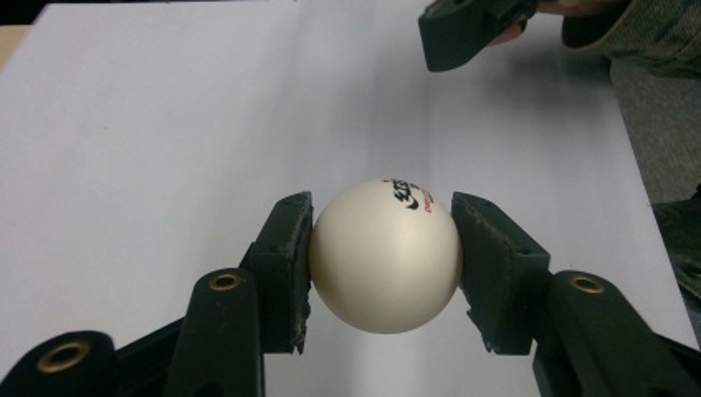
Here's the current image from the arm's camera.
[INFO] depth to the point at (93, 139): 27.2 centimeters
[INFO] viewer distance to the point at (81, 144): 27.1 centimeters
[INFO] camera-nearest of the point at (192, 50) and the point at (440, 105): the point at (440, 105)
